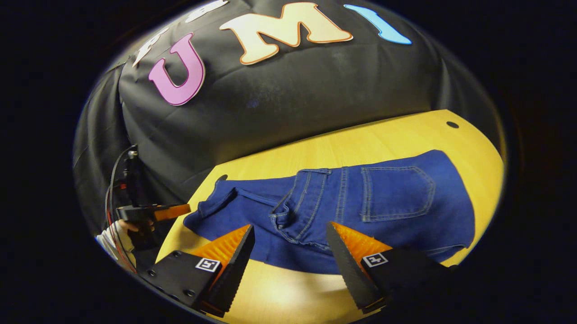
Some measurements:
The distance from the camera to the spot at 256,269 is 18.1 cm.
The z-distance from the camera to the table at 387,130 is 37.2 cm.
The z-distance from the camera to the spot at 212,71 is 33.0 cm.
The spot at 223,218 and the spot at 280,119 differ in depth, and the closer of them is the spot at 223,218.
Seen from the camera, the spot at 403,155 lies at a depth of 27.0 cm.
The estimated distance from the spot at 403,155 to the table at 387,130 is 14.6 cm.
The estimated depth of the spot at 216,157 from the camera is 61.4 cm.
